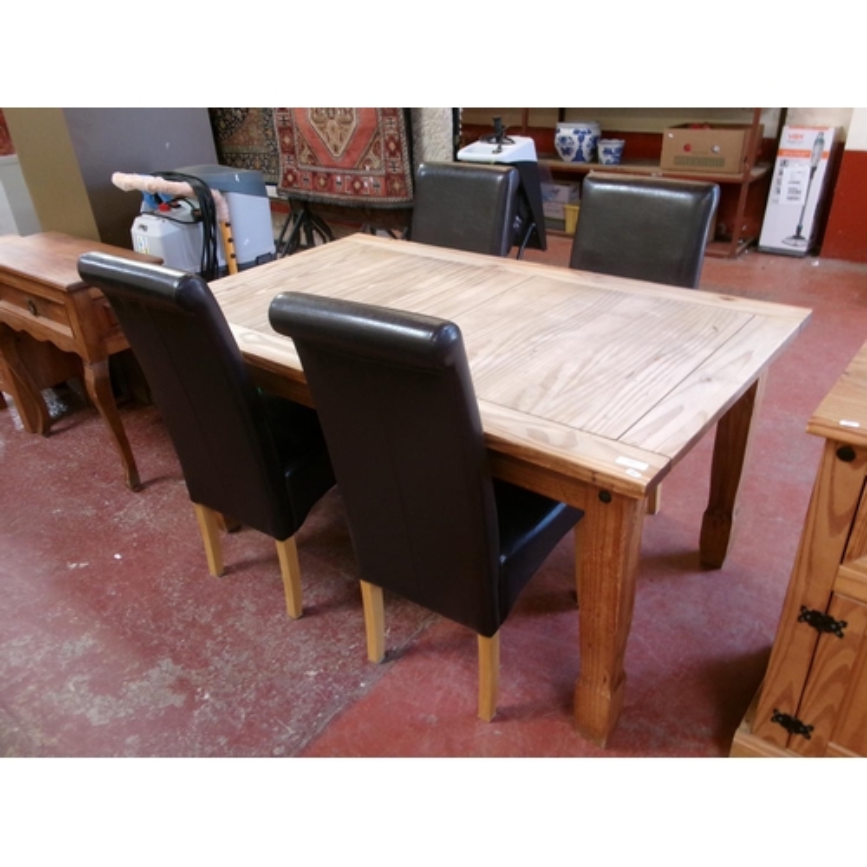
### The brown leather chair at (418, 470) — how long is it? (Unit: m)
1.05 meters

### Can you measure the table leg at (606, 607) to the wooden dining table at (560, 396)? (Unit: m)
0.54 meters

